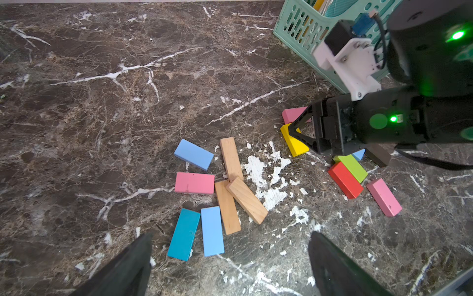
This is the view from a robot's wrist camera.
(1) Quick check: the pink brick located at (x=380, y=191) wider than 0.067 m? Yes or no?
Solution: No
